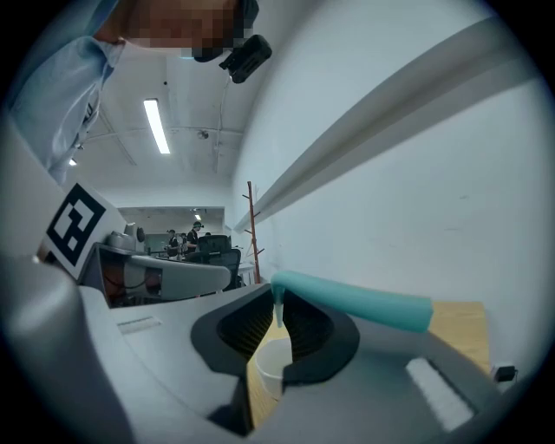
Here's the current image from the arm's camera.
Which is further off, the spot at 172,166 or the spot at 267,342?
The spot at 172,166.
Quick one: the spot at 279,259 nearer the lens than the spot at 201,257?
No.
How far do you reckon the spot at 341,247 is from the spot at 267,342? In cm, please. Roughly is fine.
62 centimeters.
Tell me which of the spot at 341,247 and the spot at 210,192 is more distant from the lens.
The spot at 210,192.
